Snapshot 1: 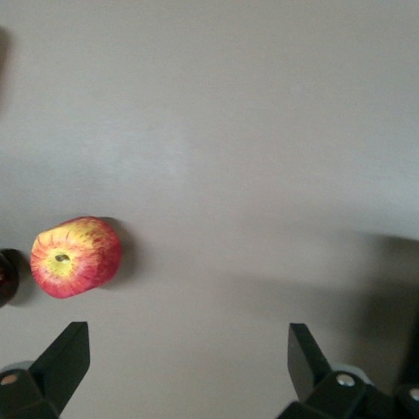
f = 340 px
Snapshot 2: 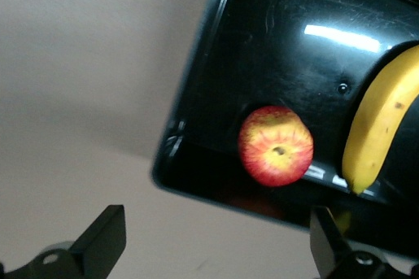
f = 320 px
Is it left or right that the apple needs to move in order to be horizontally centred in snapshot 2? left
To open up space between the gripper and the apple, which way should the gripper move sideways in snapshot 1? right
